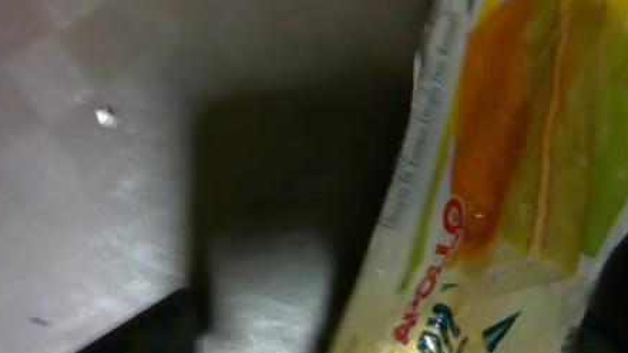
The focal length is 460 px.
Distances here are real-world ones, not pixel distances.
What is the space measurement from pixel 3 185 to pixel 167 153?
34 millimetres

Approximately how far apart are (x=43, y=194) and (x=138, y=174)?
0.065 ft

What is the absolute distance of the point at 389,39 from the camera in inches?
3.37

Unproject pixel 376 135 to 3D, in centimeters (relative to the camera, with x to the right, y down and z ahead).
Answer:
(1.2, -0.8, 9.0)

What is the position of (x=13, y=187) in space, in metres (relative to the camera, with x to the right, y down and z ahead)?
(-0.059, 0.002, 0.098)

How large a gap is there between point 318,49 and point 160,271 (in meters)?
0.056

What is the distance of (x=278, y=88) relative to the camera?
0.294 feet

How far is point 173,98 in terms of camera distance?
0.301 ft

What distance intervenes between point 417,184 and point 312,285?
0.031 metres

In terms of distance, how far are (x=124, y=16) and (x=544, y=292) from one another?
0.309 ft

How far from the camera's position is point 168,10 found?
8.8 centimetres

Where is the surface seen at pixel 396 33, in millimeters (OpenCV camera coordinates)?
(16, -27, 85)

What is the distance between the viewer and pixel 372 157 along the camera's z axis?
0.298ft

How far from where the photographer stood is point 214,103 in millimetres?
91

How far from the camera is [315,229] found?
0.095 metres

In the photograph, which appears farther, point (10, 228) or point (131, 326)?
point (10, 228)

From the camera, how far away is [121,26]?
0.089 metres

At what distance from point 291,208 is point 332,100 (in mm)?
23

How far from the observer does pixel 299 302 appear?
100mm
